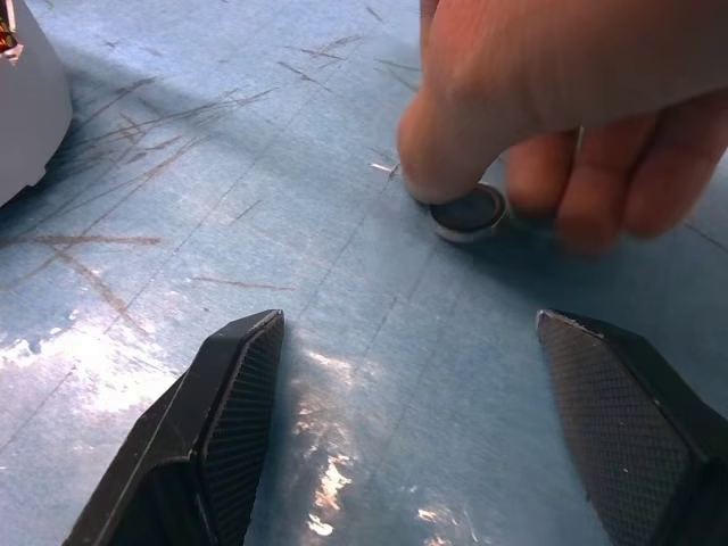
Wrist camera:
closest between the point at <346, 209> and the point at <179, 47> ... point at <346, 209>
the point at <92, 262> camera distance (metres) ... 0.114
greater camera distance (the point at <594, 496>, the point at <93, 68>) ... point at <93, 68>
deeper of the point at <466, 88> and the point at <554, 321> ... point at <554, 321>
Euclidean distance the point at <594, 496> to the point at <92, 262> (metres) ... 0.123
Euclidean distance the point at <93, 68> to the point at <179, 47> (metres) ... 0.030
